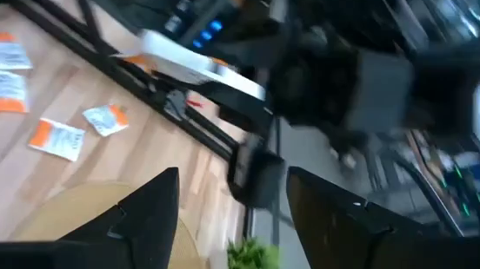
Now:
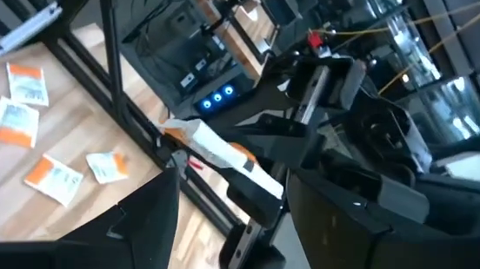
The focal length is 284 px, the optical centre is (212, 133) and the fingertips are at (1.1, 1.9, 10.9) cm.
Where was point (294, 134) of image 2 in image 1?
[266, 34]
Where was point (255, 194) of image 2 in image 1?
[240, 104]
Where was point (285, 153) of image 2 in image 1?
[262, 56]
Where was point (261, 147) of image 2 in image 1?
[234, 54]
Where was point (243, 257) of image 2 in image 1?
[245, 169]
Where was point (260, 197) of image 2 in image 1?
[246, 105]
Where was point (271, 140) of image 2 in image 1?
[243, 45]
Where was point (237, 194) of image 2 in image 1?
[227, 112]
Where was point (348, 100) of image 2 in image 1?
out of view
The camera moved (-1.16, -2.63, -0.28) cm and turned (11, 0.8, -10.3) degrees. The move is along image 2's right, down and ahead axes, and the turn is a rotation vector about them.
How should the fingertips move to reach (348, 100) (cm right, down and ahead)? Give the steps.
Match in image 1: out of view, so can't triangulate
Depth ≈ 19.2 cm
Right of the camera = (x − centre x) × depth ÷ focal length = (348 − 212) × 19.2 ÷ 284 = 9.2 cm
Down from the camera = (y − centre y) × depth ÷ focal length = (100 − 133) × 19.2 ÷ 284 = -2.2 cm
From the fingertips = (right, down, depth) − fingertips = (9.2, -2.2, 19.2) − (1.1, 1.9, 10.9) = (8.1, -4.1, 8.3) cm
Between the fingers? no
